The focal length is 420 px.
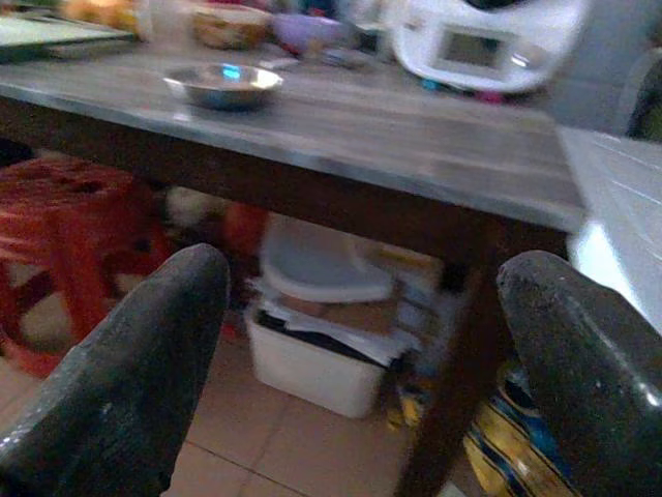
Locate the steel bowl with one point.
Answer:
[222,85]

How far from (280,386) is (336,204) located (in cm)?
66.8

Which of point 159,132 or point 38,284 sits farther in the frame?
point 38,284

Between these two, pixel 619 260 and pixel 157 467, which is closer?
pixel 157 467

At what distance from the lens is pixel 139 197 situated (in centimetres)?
86.2

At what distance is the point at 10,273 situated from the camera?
0.907 metres

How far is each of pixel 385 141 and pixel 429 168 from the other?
0.241 feet

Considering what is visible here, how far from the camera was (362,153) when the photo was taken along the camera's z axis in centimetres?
40.8

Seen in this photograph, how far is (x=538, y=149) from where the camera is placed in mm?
485

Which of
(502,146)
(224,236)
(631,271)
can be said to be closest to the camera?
(631,271)

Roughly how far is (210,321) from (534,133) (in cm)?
56.6

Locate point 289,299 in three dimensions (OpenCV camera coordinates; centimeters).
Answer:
(-9.5, 12.3, 87.5)

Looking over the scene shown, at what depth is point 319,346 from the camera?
838mm

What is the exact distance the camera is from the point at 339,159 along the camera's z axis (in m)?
0.392

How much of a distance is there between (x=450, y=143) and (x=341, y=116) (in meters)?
0.135

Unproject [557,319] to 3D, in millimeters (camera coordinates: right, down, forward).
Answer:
(41, 14, 76)

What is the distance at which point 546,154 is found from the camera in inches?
18.60

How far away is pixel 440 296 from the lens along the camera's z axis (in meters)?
0.917
